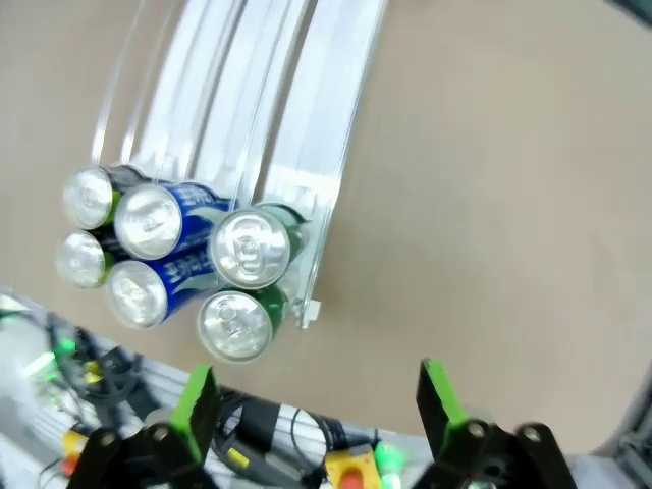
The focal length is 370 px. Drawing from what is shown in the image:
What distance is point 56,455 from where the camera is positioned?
2.132ft

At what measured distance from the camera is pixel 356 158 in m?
0.349

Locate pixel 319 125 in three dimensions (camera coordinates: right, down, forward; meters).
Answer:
(-0.007, -0.123, 0.342)

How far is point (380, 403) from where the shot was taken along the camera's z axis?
391 mm

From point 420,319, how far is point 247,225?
0.222 m

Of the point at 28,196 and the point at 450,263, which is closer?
the point at 450,263

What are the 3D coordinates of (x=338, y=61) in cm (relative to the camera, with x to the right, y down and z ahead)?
(1.2, -18.9, 33.1)

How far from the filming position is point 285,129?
1.133 ft

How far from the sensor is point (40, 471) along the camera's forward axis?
594mm

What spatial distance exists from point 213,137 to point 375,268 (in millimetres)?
211

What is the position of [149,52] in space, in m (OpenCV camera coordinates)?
(-0.203, -0.231, 0.347)

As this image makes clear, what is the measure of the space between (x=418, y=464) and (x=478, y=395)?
252mm

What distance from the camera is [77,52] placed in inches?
13.88

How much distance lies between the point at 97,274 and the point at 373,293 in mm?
258

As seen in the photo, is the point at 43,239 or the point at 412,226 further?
the point at 43,239

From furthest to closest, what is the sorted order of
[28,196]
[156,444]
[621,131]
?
[28,196]
[621,131]
[156,444]

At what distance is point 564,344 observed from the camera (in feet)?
1.186

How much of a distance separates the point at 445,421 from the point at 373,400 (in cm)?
31.3

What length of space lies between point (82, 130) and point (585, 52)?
1.992 ft

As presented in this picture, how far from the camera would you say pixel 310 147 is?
346 mm

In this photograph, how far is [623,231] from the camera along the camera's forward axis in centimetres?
33.4

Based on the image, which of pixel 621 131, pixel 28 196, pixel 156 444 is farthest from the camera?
pixel 28 196

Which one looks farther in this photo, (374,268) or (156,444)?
(374,268)
